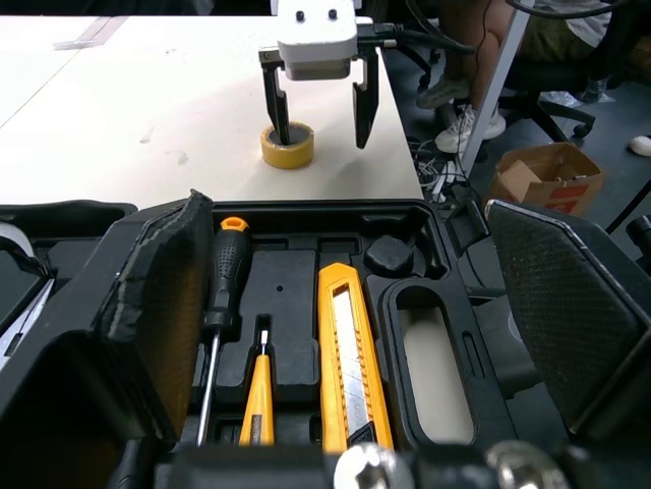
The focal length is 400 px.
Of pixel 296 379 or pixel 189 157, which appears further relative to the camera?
pixel 189 157

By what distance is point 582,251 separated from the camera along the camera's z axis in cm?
6.6

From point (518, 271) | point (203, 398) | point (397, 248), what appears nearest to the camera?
point (518, 271)

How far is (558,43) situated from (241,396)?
4.411ft

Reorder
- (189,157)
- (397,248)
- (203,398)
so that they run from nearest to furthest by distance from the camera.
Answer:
(203,398), (397,248), (189,157)

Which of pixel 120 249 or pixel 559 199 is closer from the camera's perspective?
pixel 120 249

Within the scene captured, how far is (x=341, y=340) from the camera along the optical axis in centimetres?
20.7

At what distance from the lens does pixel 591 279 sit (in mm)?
62

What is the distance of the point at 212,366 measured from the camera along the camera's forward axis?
0.640 ft

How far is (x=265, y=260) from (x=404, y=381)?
106 millimetres

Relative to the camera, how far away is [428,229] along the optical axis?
0.834ft

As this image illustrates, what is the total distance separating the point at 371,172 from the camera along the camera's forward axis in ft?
1.177

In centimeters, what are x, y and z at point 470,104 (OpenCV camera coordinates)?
(46.5, -44.3, 128.6)

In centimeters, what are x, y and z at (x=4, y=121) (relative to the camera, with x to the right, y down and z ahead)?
(-33.9, -12.5, 41.4)

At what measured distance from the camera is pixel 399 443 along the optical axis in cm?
17.3

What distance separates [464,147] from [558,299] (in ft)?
4.404

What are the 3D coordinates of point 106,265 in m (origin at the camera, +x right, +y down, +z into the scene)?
(-0.034, 0.004, 0.061)

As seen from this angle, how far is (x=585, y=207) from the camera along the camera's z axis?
1.101 metres

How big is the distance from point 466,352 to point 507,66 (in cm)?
114.0

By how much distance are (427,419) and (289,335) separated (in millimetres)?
84

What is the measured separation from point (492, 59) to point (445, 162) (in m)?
0.348

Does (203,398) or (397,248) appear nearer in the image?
(203,398)

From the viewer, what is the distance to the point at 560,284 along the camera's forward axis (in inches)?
2.76
